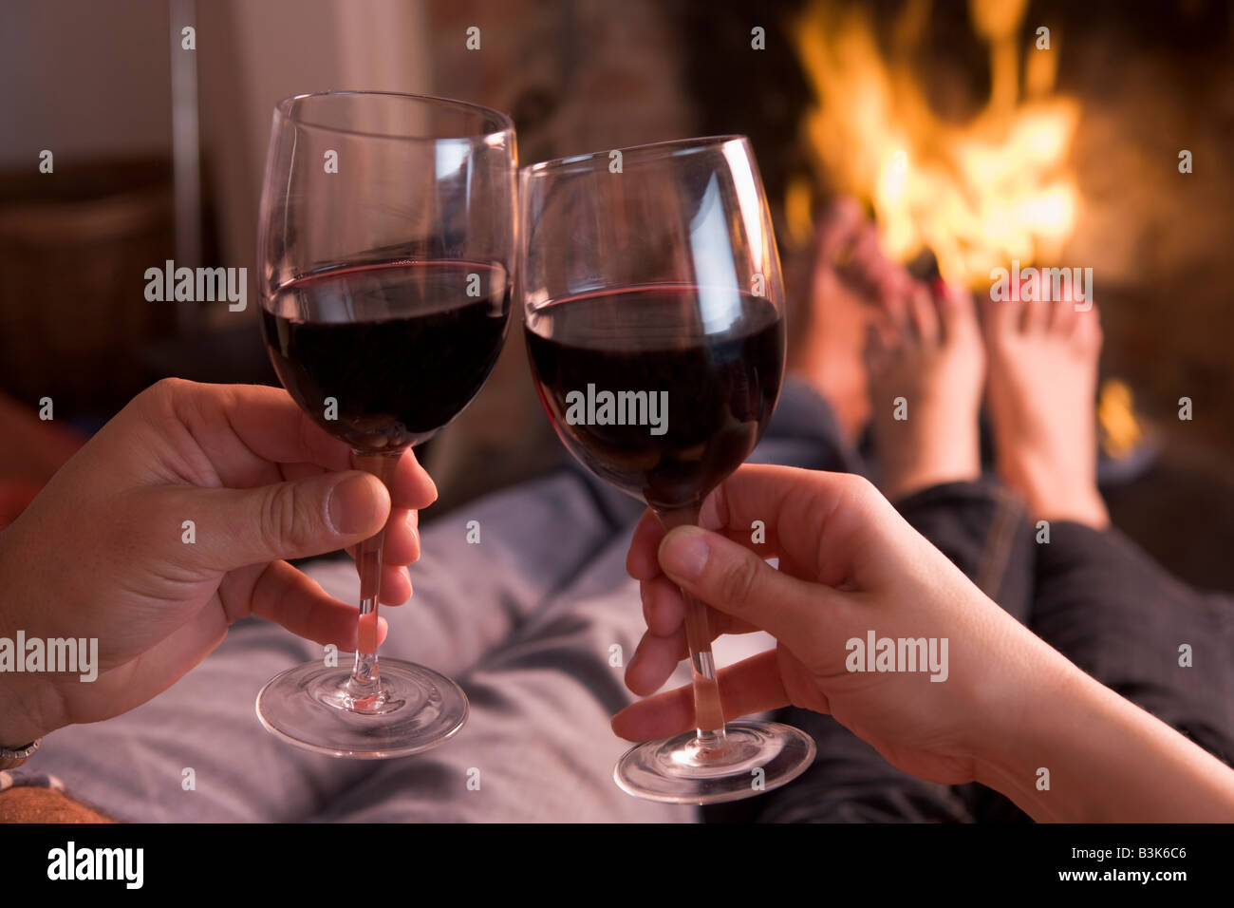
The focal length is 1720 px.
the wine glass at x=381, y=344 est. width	6.6 centimeters.
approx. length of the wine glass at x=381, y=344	18.6 centimeters.
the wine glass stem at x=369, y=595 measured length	7.8 centimeters.
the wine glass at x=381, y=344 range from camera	48.2 centimeters.
